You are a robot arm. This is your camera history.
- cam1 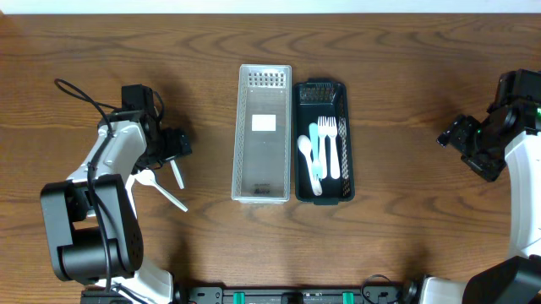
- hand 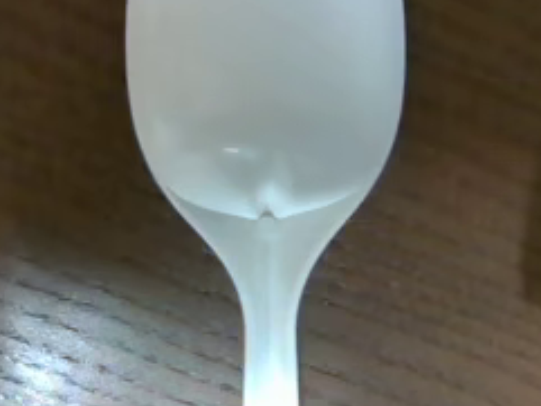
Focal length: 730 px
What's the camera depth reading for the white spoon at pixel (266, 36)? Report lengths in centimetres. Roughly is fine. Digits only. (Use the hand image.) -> 10
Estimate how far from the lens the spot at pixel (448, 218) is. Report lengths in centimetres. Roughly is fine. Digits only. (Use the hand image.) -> 11
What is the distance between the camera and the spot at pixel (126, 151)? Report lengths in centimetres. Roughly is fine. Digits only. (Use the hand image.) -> 10
